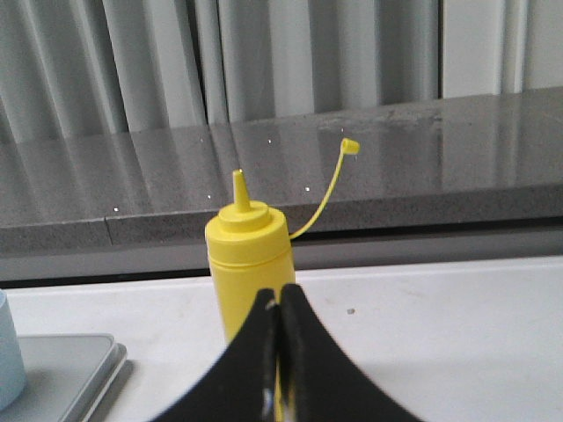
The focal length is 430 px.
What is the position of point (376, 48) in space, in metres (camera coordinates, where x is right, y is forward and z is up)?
(0.238, 1.056, 0.369)

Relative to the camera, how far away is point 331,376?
0.236 ft

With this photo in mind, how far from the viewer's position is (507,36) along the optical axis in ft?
3.348

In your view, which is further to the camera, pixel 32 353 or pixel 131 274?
pixel 131 274

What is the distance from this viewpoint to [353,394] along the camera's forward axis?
0.218ft

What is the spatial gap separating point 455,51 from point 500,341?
830mm

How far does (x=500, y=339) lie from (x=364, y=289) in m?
0.149

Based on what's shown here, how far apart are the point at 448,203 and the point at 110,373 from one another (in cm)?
40.6

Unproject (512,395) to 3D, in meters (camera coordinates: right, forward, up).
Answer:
(0.191, 0.357, -0.159)

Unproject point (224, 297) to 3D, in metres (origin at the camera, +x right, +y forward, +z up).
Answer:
(-0.038, 0.309, -0.069)

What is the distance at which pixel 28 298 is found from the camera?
1.941ft

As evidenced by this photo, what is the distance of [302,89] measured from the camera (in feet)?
3.724

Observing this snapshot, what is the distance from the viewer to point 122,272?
607 mm

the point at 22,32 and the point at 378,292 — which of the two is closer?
the point at 378,292

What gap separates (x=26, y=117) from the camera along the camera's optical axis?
123.7 centimetres

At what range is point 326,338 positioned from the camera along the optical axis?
0.280ft

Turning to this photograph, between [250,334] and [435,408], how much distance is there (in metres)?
0.333

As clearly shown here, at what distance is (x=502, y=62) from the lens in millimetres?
1036

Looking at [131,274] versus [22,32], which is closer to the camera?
[131,274]

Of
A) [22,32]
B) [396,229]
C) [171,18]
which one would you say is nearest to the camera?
[396,229]

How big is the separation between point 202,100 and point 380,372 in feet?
3.047

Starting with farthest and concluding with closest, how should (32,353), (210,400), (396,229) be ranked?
(396,229)
(32,353)
(210,400)

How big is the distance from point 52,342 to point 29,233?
20.4cm
